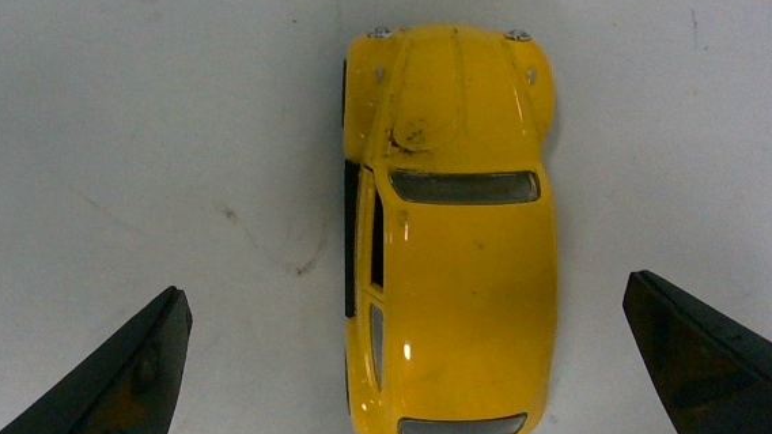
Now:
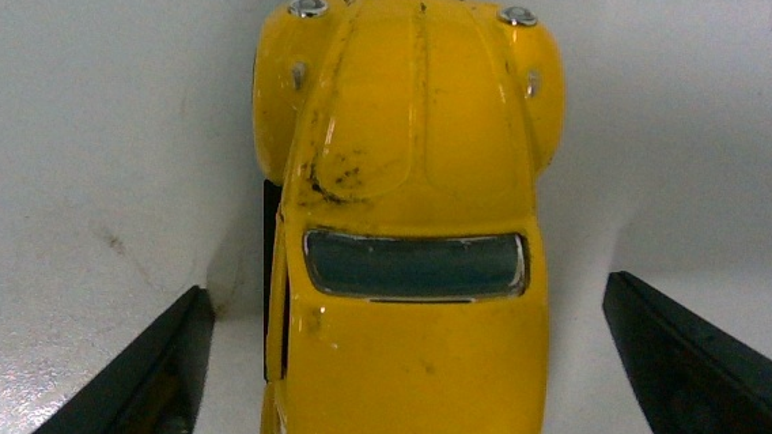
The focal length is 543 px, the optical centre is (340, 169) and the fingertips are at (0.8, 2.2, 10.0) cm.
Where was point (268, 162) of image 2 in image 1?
[354, 140]
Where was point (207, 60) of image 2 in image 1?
[300, 80]
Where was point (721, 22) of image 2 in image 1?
[658, 43]
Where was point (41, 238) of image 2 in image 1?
[176, 212]
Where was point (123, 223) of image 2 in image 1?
[236, 200]
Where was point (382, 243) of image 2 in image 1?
[440, 177]
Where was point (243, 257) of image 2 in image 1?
[326, 223]
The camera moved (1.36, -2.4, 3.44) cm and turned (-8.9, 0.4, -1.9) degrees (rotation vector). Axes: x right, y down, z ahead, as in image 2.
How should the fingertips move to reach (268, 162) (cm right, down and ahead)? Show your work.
In image 1: (354, 140)
Lens distortion: small
Corrected for the turn = (354, 140) rotated by (8.9, -0.4, 1.9) degrees = (353, 54)
Shift in y = 54 - 162 = -108 px
Pixels from centre = 54 - 169 = -115 px
Depth = (focal length * move down - pixels from centre * move ahead) / shift = (543 * (-2.4) - (-115) * 3.44) / (-108) = (-1303.2 - (-395.6)) / (-108) = -907.6 / (-108) = 8.4 cm
Right of the camera = (x - centre x) * depth / focal length = (268 - 340) * 8.4 / 543 = -1.1 cm
Down from the camera = (y - centre y) * depth / focal length = (162 - 169) * 8.4 / 543 = -0.1 cm
From the fingertips = (right, down, depth) - fingertips = (-1.1, -0.1, 8.4) - (0.8, 2.2, 10.0) = (-1.9, -2.3, -1.6) cm
Would the fingertips close on that exact spot? no
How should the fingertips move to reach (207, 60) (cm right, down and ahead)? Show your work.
In image 1: (300, 80)
Lens distortion: small
Corrected for the turn = (300, 80) rotated by (8.9, -0.4, 1.9) degrees = (299, -11)
Shift in x = 299 - 207 = 92 px
Pixels from centre = 299 - 340 = -41 px
Depth = (focal length * move right - pixels from centre * move ahead) / shift = (543 * 1.36 - (-41) * 3.44) / 92 = (738.48 - (-141.04)) / 92 = 879.52 / 92 = 9.6 cm
Right of the camera = (x - centre x) * depth / focal length = (207 - 340) * 9.6 / 543 = -2.4 cm
Down from the camera = (y - centre y) * depth / focal length = (60 - 169) * 9.6 / 543 = -1.9 cm
From the fingertips = (right, down, depth) - fingertips = (-2.4, -1.9, 9.6) - (0.8, 2.2, 10.0) = (-3.2, -4.1, -0.4) cm
Would the fingertips close on that exact spot? no
